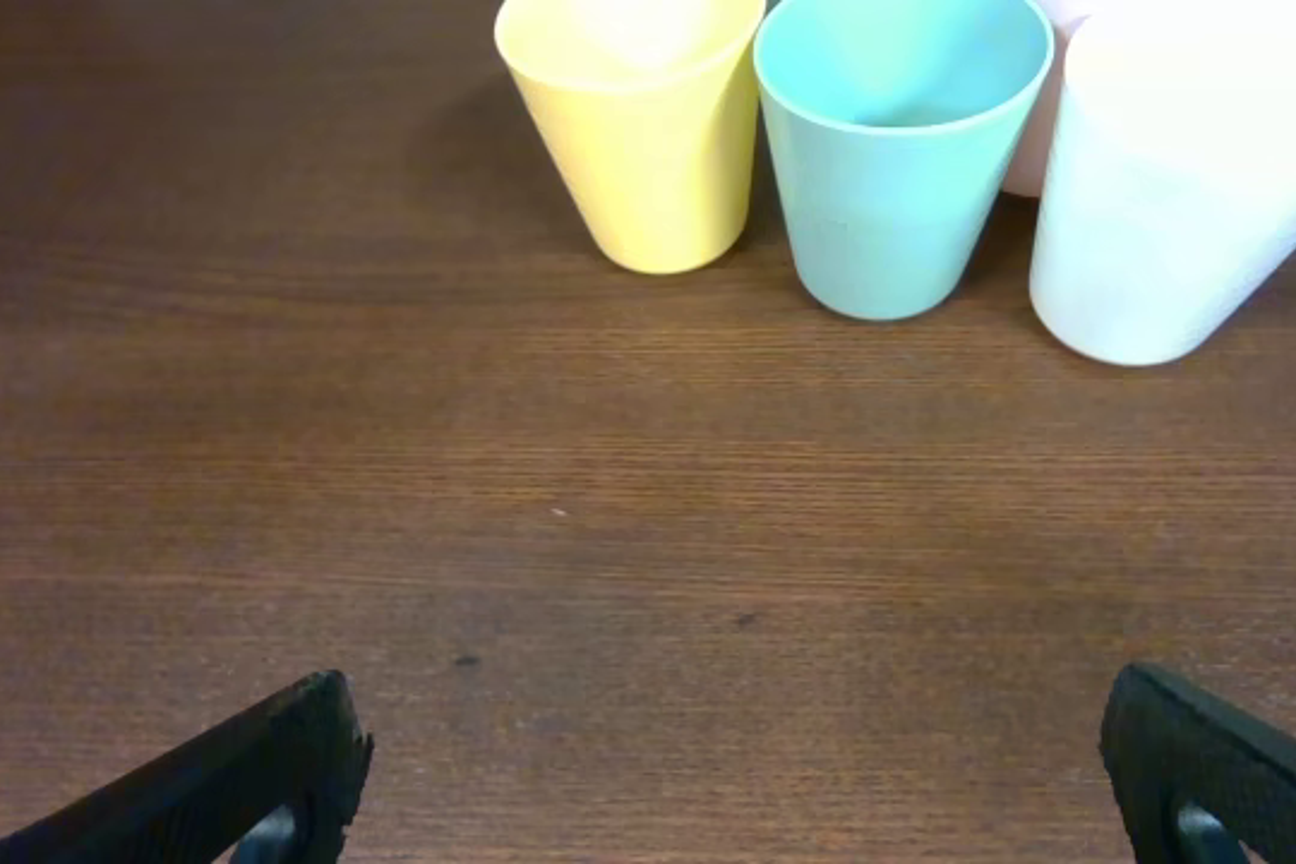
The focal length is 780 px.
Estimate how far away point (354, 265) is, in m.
0.297
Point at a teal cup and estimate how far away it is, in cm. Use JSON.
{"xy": [901, 80], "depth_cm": 24.6}
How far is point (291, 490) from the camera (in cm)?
24.6
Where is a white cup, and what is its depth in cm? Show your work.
Position in the image: (1237, 99)
Edge pixels: (1073, 42), (1287, 256)
Apparent span = √((1287 - 1073)² + (256 - 42)²) = 303 px
Real span ≈ 7.5 cm
Distance from the camera = focal length · real span / apparent span = 780 · 7.5 / 303 = 19.3 cm
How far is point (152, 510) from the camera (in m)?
0.246
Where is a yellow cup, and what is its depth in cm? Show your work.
Position in the image: (661, 164)
Edge pixels: (541, 136), (754, 136)
Apparent span = 754 - 541 = 213 px
Real span ≈ 6.5 cm
Distance from the camera = focal length · real span / apparent span = 780 · 6.5 / 213 = 23.8 cm
